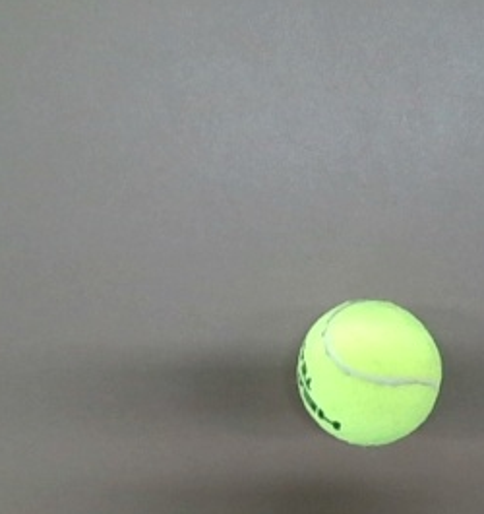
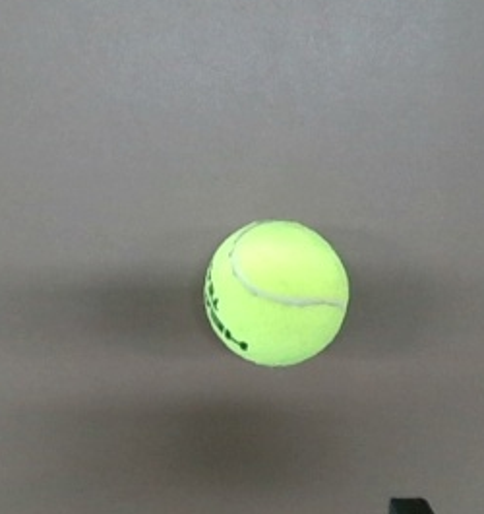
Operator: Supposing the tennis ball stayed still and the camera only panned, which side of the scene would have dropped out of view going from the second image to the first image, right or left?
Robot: Right
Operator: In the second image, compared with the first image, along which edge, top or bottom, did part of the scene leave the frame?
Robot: Top
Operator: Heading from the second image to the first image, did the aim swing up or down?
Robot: Up
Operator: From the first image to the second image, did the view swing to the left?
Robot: No
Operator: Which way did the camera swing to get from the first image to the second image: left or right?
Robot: Right
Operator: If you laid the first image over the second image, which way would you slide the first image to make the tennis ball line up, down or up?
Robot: Up
